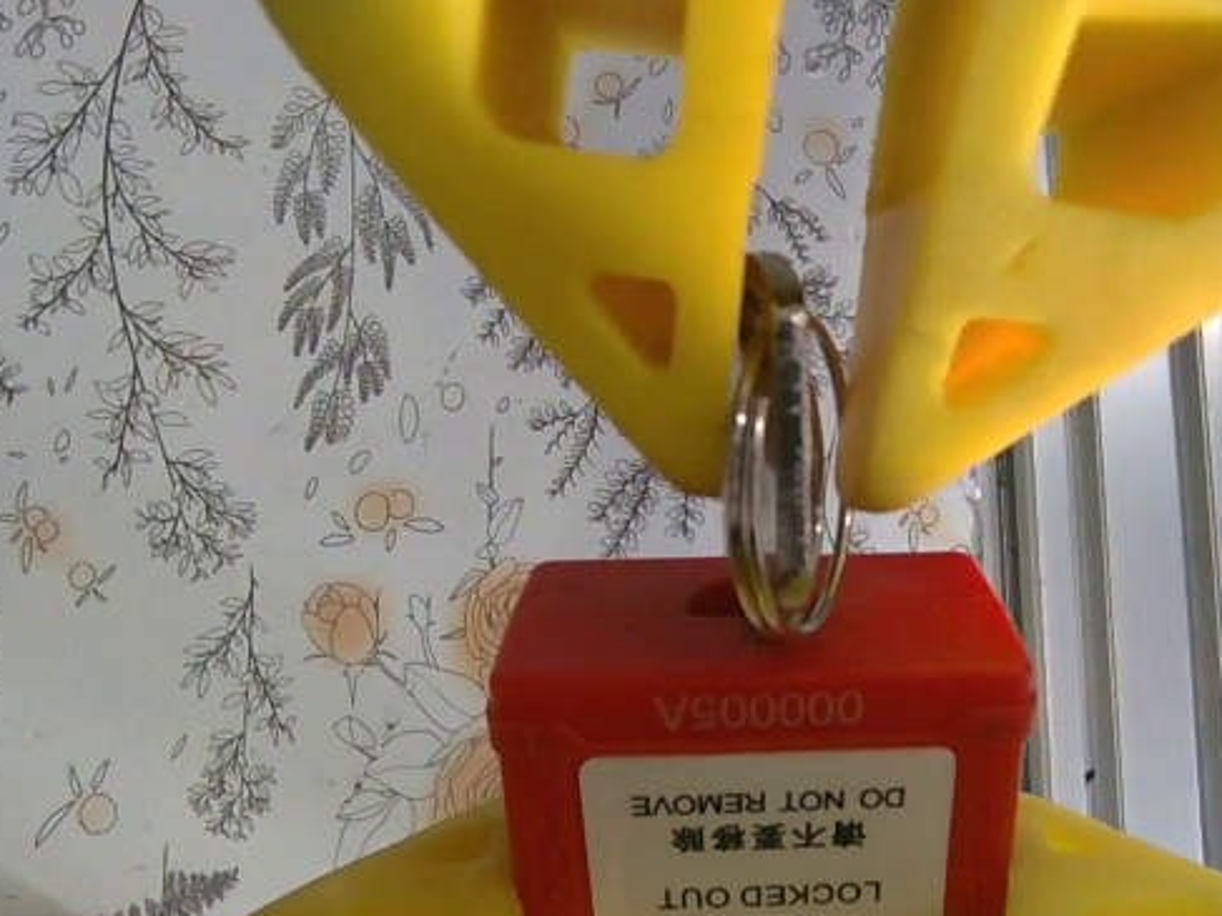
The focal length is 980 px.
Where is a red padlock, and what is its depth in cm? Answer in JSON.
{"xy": [764, 829], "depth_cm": 7.0}
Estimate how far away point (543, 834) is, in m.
0.070
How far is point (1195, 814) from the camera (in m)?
0.243
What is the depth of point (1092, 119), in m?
0.064
